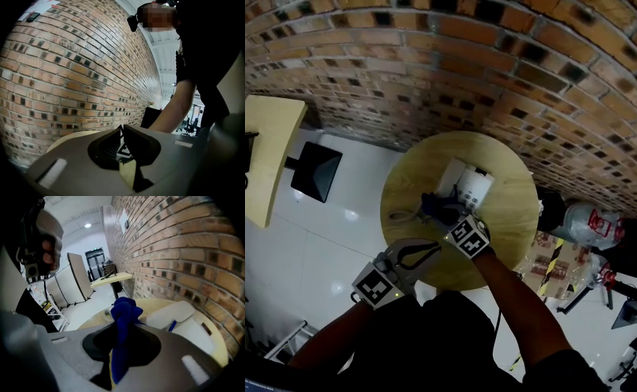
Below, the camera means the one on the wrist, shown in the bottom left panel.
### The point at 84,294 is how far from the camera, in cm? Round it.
around 190 cm

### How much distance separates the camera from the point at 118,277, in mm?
around 840 mm

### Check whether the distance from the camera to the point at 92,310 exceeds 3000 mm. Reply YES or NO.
NO

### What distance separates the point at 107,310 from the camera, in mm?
around 267 mm

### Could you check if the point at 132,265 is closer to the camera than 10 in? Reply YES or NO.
NO

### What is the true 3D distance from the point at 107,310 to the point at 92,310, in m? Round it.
around 1.41 m

